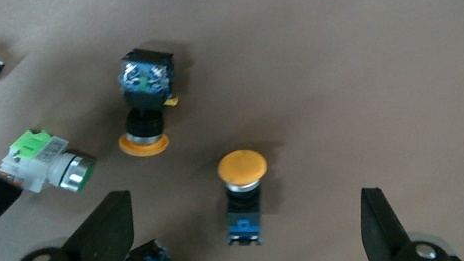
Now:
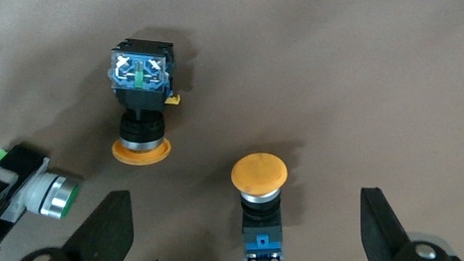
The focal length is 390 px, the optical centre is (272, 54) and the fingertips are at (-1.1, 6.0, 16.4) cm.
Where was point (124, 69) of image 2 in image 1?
[131, 75]
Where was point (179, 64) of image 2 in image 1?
[177, 72]
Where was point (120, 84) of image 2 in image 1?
[127, 88]
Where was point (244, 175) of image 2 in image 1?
[229, 167]
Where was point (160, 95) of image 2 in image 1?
[160, 98]
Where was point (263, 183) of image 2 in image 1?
[245, 175]
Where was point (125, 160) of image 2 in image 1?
[129, 151]
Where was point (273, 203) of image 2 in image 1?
[253, 192]
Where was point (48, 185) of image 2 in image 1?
[68, 162]
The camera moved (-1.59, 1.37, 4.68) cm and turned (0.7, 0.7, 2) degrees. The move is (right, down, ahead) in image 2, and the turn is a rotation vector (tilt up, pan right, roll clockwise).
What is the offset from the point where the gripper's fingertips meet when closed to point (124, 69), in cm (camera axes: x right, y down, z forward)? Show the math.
Match in image 1: (131, 75)
Lens distortion: small
Corrected for the turn = (131, 75) rotated by (-0.7, -0.7, -2) degrees = (126, 85)
Disparity in y = 85 - 69 = 16 px
Pixels from centre = 85 - 54 = 31 px
Depth = (focal length * move down - pixels from centre * move ahead) / disparity = (390 * 1.37 - 31 * 4.68) / 16 = (534.3 - 145.08) / 16 = 389.22 / 16 = 24.3 cm
Right of the camera = (x - centre x) * depth / focal length = (124 - 272) * 24.3 / 390 = -9.2 cm
Down from the camera = (y - centre y) * depth / focal length = (69 - 54) * 24.3 / 390 = 0.9 cm
Offset = (right, down, depth) - fingertips = (-9.2, 0.9, 24.3) - (-1.1, 6.0, 16.4) = (-8.1, -5.1, 7.9) cm
Between the fingers? no
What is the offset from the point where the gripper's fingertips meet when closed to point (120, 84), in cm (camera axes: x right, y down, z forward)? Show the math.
Match in image 1: (127, 88)
Lens distortion: small
Corrected for the turn = (127, 88) rotated by (-0.7, -0.7, -2) degrees = (123, 98)
Disparity in y = 98 - 84 = 14 px
Pixels from centre = 98 - 54 = 44 px
Depth = (focal length * move down - pixels from centre * move ahead) / disparity = (390 * 1.37 - 44 * 4.68) / 14 = (534.3 - 205.92) / 14 = 328.38 / 14 = 23.5 cm
Right of the camera = (x - centre x) * depth / focal length = (120 - 272) * 23.5 / 390 = -9.2 cm
Down from the camera = (y - centre y) * depth / focal length = (84 - 54) * 23.5 / 390 = 1.8 cm
Offset = (right, down, depth) - fingertips = (-9.2, 1.8, 23.5) - (-1.1, 6.0, 16.4) = (-8.1, -4.2, 7.1) cm
Between the fingers? no
